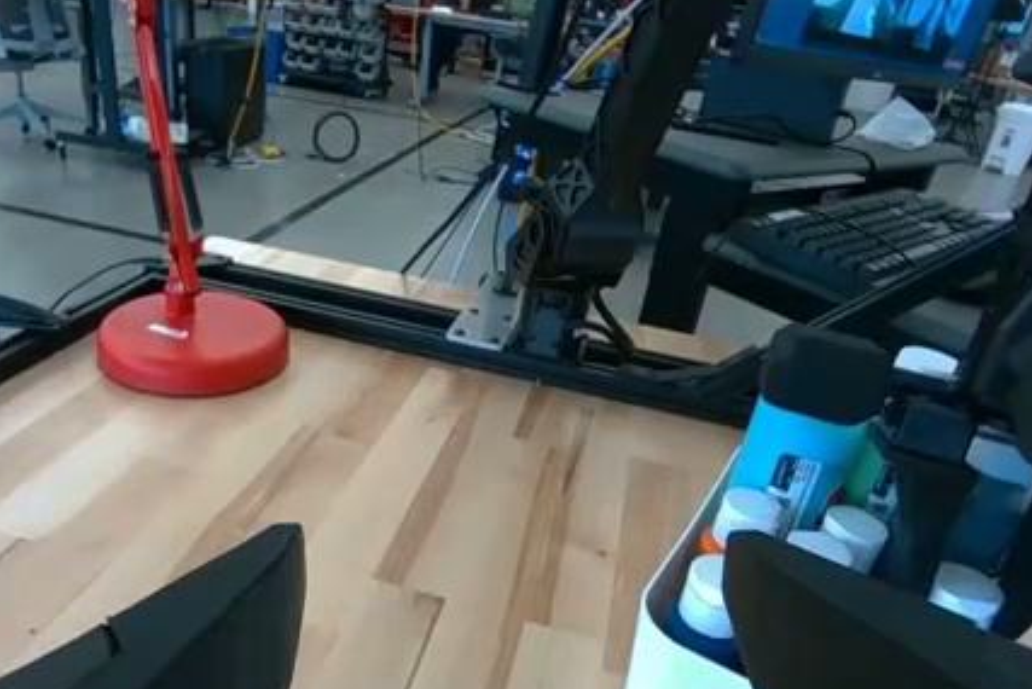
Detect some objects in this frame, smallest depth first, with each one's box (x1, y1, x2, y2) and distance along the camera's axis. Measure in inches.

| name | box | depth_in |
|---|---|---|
| blue bottle | [667, 554, 742, 672] | 12.1 |
| black keyboard | [727, 189, 1013, 293] | 31.3 |
| black computer tower | [179, 36, 266, 147] | 162.6 |

